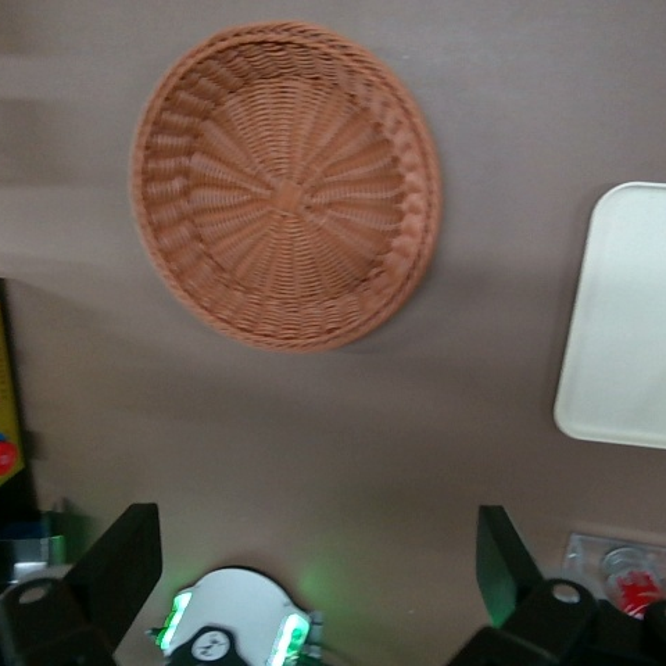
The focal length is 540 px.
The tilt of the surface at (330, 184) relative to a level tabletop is 1 degree.
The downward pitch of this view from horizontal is 67 degrees.
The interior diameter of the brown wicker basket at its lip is 0.275 m.
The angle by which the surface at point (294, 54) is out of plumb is 27 degrees.
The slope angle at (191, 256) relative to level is 55 degrees.
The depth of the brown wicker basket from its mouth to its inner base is 0.046 m.
